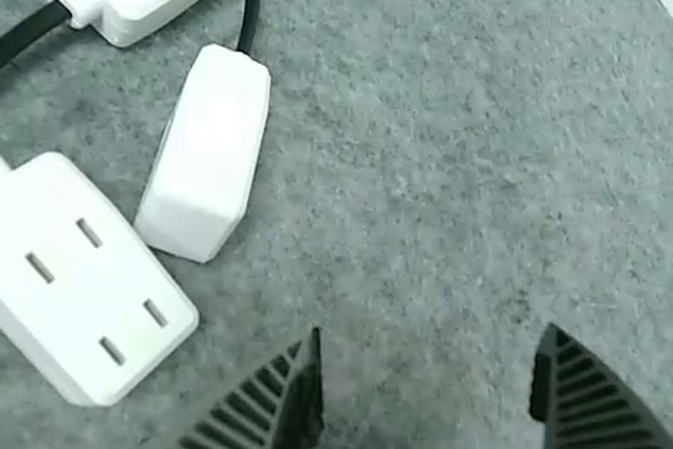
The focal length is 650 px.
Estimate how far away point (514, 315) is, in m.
0.241
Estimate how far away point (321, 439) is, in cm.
18.0
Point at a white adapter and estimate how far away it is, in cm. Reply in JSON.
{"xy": [32, 238], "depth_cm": 13.0}
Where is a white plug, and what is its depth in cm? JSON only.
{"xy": [195, 198], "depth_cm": 14.6}
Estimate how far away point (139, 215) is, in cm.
15.5
